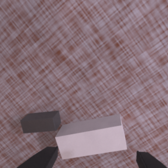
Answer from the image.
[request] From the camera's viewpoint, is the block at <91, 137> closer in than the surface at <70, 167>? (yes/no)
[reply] Yes.
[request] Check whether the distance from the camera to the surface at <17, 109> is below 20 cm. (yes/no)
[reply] No.
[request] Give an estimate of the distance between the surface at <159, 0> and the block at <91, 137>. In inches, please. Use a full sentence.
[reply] A straight line from the surface at <159, 0> to the block at <91, 137> would be 7.6 in long.
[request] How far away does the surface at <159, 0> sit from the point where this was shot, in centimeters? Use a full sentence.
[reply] The camera is separated from the surface at <159, 0> by 19.3 cm.
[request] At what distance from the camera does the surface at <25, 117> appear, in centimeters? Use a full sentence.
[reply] Along the camera's viewing axis, the surface at <25, 117> is 24.2 cm out.
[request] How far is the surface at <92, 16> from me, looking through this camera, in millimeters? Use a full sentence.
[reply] Seen from the camera, the surface at <92, 16> lies at a depth of 209 mm.
